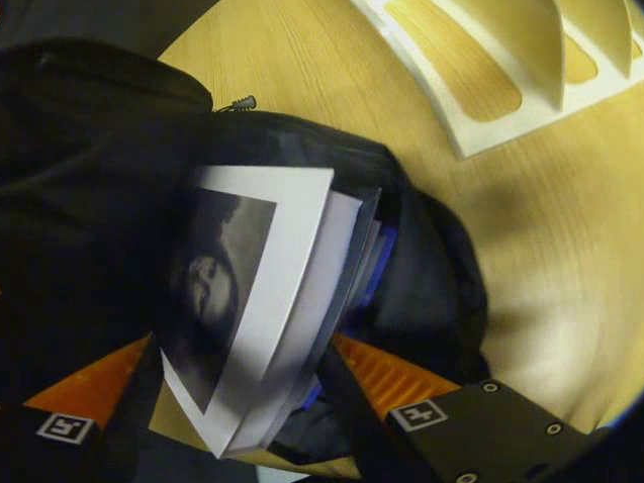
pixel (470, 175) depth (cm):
23
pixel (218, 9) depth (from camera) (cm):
41
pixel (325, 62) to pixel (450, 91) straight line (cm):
14
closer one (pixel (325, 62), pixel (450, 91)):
pixel (450, 91)
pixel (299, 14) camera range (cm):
31
